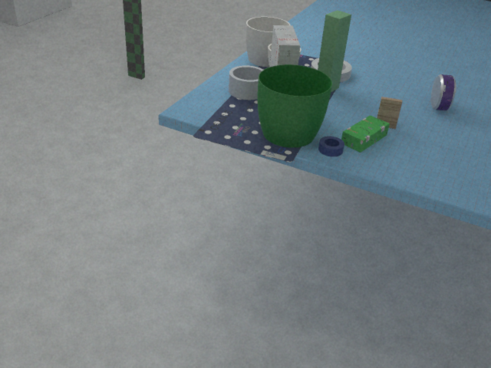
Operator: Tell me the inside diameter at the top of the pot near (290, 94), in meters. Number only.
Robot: 0.149
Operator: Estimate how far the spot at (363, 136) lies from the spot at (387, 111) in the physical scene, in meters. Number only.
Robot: 0.121
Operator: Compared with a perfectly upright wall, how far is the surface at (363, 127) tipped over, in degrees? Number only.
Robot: 90
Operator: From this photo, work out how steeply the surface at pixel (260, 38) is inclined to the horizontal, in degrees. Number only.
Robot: 88
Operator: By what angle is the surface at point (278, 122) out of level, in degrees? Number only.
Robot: 83
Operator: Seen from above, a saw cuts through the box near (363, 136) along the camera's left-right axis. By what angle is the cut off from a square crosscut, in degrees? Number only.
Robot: 40
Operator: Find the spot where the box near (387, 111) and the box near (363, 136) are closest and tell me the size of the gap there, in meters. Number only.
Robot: 0.018
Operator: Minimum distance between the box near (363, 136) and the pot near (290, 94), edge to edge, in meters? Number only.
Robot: 0.047
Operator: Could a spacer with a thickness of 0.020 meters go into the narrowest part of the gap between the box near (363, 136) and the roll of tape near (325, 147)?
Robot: Nope.
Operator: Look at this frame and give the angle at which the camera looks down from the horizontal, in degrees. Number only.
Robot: 36
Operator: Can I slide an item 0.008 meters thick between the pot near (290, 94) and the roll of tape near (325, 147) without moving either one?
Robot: Yep.
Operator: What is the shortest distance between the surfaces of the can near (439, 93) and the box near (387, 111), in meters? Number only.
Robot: 0.129
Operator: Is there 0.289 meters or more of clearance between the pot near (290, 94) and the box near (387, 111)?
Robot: Nope.
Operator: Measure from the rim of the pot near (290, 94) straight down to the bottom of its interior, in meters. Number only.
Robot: 0.124
